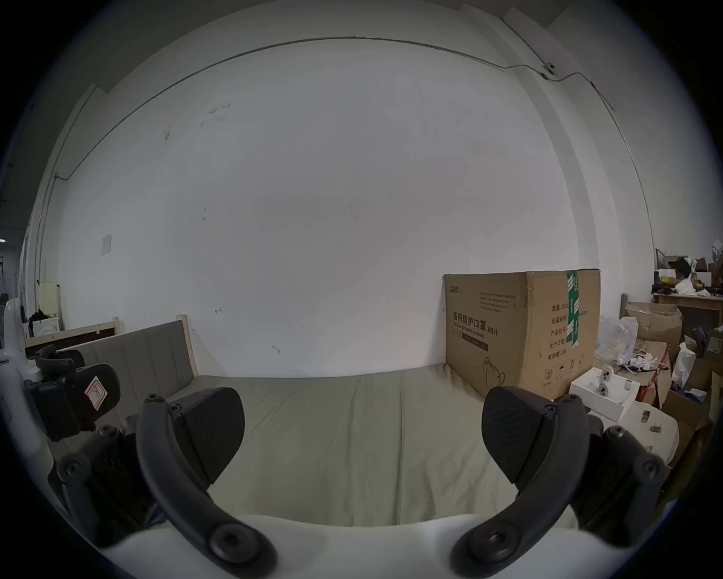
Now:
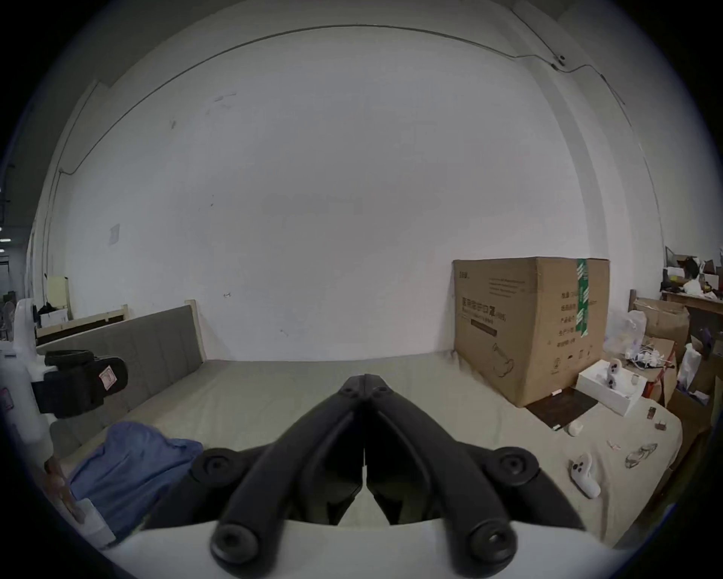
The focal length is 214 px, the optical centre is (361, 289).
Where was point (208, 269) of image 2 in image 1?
[199, 284]
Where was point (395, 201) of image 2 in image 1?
[385, 216]
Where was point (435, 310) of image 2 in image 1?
[426, 324]
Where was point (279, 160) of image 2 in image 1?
[271, 175]
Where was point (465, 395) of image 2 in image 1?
[458, 410]
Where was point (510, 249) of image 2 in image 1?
[500, 262]
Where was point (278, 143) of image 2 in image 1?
[269, 157]
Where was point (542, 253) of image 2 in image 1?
[532, 268]
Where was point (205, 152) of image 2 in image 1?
[197, 165]
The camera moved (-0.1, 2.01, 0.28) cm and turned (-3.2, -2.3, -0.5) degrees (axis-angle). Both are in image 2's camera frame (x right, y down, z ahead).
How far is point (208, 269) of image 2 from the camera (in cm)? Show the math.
Same point in image 1: (199, 284)
Lens distortion: too large to triangulate
Estimated depth ≈ 104.4 cm
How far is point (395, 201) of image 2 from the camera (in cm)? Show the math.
Same point in image 1: (385, 216)
Lens distortion: small
With the camera's turn undone = (385, 216) rotated by (3.2, 2.3, 0.5) degrees = (395, 202)
Parallax in y = 202 − 201 = 1 px, too small to triangulate
Estimated depth ≈ 103.9 cm
